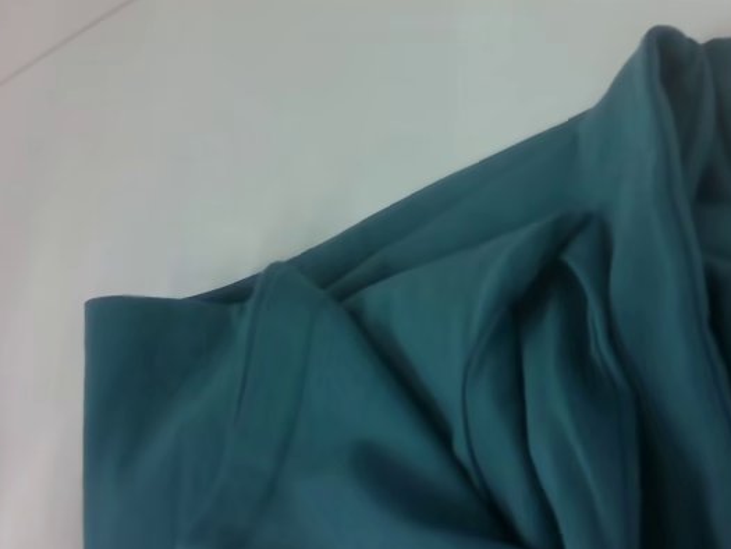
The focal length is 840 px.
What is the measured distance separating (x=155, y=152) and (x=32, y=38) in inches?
10.56

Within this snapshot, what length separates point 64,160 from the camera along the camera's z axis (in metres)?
0.59

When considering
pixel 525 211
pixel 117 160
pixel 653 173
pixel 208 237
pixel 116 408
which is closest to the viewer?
pixel 653 173

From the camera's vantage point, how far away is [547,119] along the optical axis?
282 millimetres

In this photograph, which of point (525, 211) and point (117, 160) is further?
point (117, 160)

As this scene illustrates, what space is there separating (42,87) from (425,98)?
0.42 m

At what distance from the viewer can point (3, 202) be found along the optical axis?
25.84 inches

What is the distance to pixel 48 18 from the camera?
0.67 metres

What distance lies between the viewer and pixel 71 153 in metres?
0.58

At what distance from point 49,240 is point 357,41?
30.1cm

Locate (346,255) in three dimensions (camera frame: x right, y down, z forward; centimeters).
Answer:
(-0.8, -0.7, 33.0)

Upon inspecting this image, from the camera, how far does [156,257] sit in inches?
18.13

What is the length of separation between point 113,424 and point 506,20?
8.26 inches

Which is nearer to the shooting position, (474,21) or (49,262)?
(474,21)

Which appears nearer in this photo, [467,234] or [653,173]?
[653,173]

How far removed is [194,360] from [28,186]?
35.4 centimetres

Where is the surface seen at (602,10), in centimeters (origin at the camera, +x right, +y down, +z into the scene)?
(7.7, -8.6, 27.6)

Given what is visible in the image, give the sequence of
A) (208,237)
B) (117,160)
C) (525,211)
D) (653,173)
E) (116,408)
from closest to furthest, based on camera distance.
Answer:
(653,173) < (525,211) < (116,408) < (208,237) < (117,160)

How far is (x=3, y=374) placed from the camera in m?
0.58

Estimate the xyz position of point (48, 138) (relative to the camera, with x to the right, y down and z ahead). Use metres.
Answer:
(-0.225, -0.096, 0.616)

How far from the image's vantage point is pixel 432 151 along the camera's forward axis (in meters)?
0.32

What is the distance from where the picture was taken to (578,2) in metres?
0.28

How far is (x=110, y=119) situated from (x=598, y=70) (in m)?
0.36
